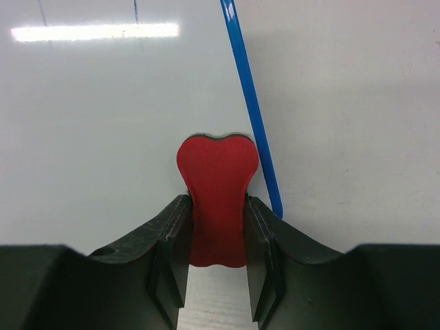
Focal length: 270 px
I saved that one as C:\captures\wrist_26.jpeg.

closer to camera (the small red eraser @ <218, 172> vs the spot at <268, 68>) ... small red eraser @ <218, 172>
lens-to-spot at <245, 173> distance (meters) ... 0.130
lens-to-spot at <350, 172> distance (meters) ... 0.192
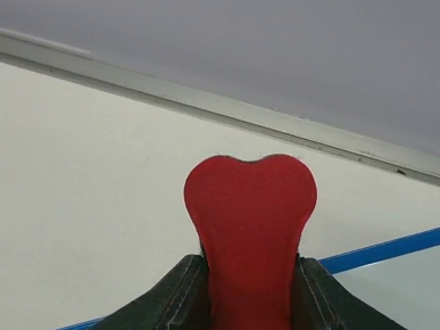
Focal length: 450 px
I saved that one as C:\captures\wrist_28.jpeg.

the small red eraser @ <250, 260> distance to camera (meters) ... 0.132
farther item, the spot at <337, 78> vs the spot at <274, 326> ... spot at <337, 78>
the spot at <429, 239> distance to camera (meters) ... 0.162
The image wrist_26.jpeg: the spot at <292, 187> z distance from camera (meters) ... 0.196
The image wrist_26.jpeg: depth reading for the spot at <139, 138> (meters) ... 0.151
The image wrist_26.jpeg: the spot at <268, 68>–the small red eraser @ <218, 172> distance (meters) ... 0.129
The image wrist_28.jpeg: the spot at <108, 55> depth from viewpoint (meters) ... 0.451
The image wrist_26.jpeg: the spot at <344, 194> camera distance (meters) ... 0.189
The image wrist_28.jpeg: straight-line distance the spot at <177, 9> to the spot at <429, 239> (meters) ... 0.275
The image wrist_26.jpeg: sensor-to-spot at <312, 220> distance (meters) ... 0.189
